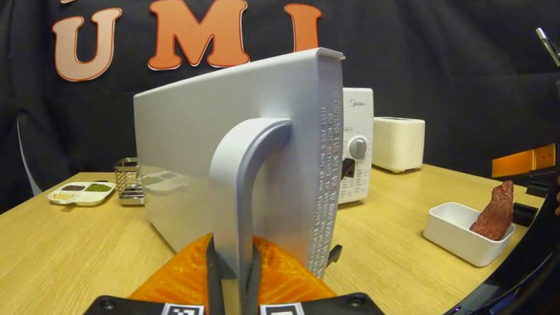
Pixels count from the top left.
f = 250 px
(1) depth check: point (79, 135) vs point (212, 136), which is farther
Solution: point (79, 135)
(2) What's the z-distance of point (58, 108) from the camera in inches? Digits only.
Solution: 24.8
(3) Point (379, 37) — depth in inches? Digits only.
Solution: 33.8
